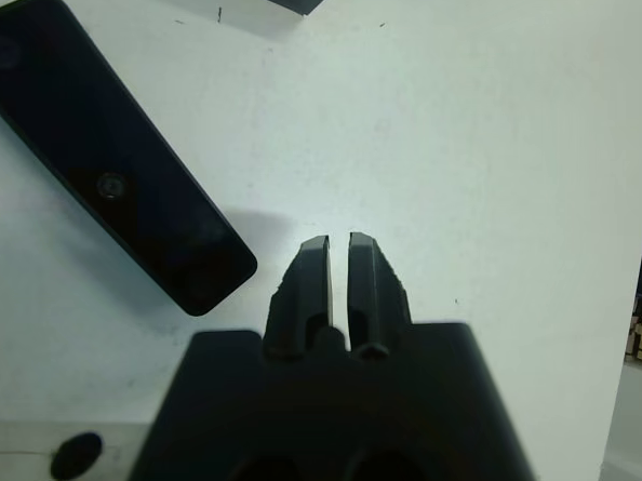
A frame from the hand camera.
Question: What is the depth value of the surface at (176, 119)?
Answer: about 11.1 cm

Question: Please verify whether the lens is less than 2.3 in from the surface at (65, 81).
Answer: no

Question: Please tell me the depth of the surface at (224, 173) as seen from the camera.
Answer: about 12.0 cm

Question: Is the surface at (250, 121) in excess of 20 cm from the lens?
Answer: no

